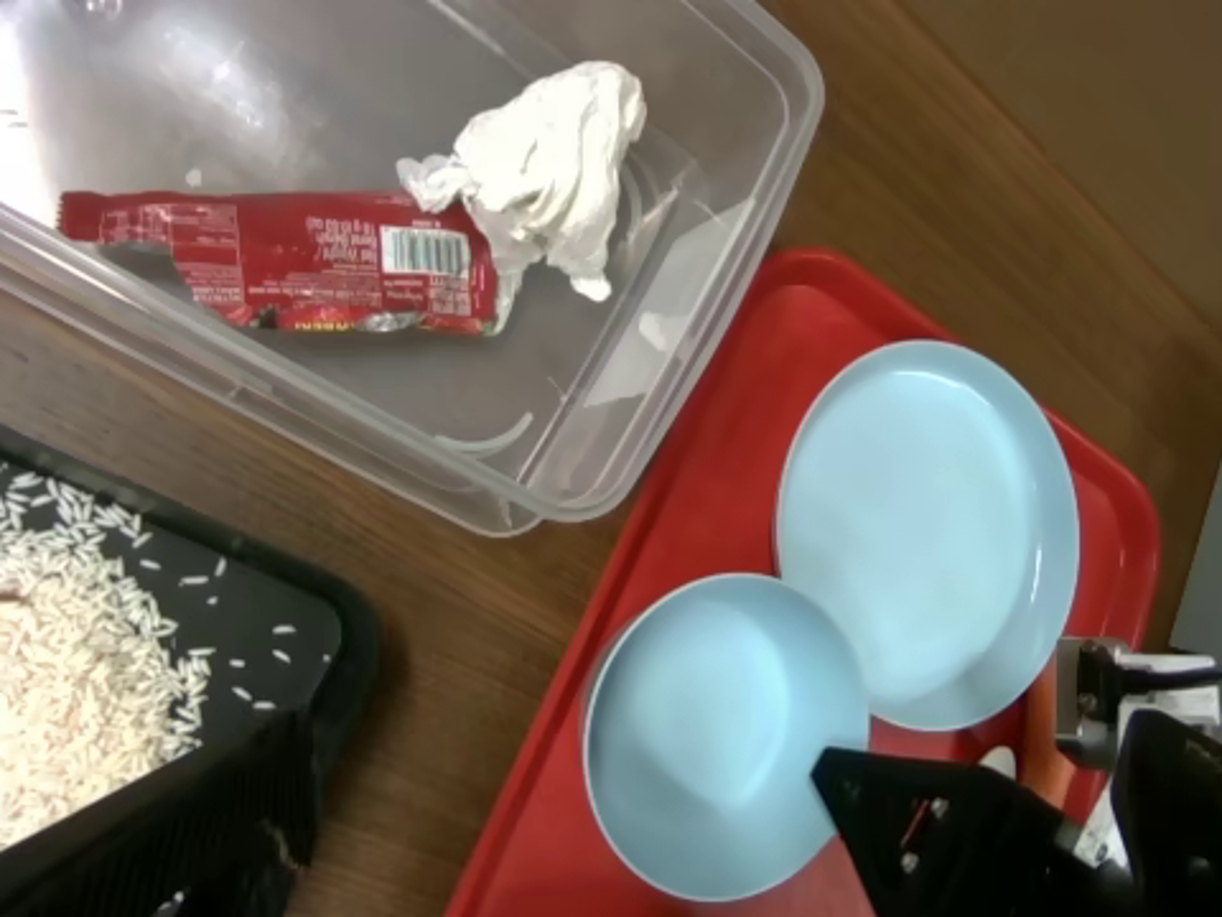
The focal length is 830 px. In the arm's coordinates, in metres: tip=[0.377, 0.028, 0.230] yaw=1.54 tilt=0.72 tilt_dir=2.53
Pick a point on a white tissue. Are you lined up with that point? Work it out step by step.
White tissue: at (546, 138)
Spot straight below the gripper: (434, 622)
Offset right in the picture ≈ 0.024 m
Offset up in the picture ≈ 0.177 m
Picture right, in the arm's axes = (cos(yaw), sin(yaw)) = (cos(1.54), sin(1.54)) = (0.031, 1.000)
Picture up, in the arm's axes = (-sin(yaw), cos(yaw)) = (-1.000, 0.031)
Move = offset right × picture right + offset up × picture up = 0.024 × (0.031, 1.000) + 0.177 × (-1.000, 0.031) = (-0.176, 0.029) m
Target = tip + move = (0.377, 0.028) + (-0.176, 0.029) = (0.201, 0.057) m
Length of the move = √((-0.176)² + 0.029²) = 0.178 m
Lined up (within 0.02 m)? 0.178 ≥ 0.02, so no
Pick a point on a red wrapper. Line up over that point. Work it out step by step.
Red wrapper: at (291, 243)
Spot straight below the gripper: (434, 622)
Offset right in the picture ≈ -0.057 m
Offset up in the picture ≈ 0.128 m
Picture right, in the arm's axes = (cos(yaw), sin(yaw)) = (cos(1.54), sin(1.54)) = (0.031, 1.000)
Picture up, in the arm's axes = (-sin(yaw), cos(yaw)) = (-1.000, 0.031)
Move = offset right × picture right + offset up × picture up = -0.057 × (0.031, 1.000) + 0.128 × (-1.000, 0.031) = (-0.130, -0.053) m
Target = tip + move = (0.377, 0.028) + (-0.130, -0.053) = (0.247, -0.025) m
Length of the move = √((-0.130)² + (-0.053)²) = 0.140 m
Lined up already (within 0.02 m)? 0.140 ≥ 0.02, so no
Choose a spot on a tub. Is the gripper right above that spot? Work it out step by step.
Tub: at (721, 233)
Spot straight below the gripper: (434, 622)
Offset right in the picture ≈ 0.080 m
Offset up in the picture ≈ 0.140 m
Picture right, in the arm's axes = (cos(yaw), sin(yaw)) = (cos(1.54), sin(1.54)) = (0.031, 1.000)
Picture up, in the arm's axes = (-sin(yaw), cos(yaw)) = (-1.000, 0.031)
Move = offset right × picture right + offset up × picture up = 0.080 × (0.031, 1.000) + 0.140 × (-1.000, 0.031) = (-0.138, 0.084) m
Target = tip + move = (0.377, 0.028) + (-0.138, 0.084) = (0.239, 0.112) m
Length of the move = √((-0.138)² + 0.084²) = 0.162 m
Lined up (within 0.02 m)? 0.162 ≥ 0.02, so no
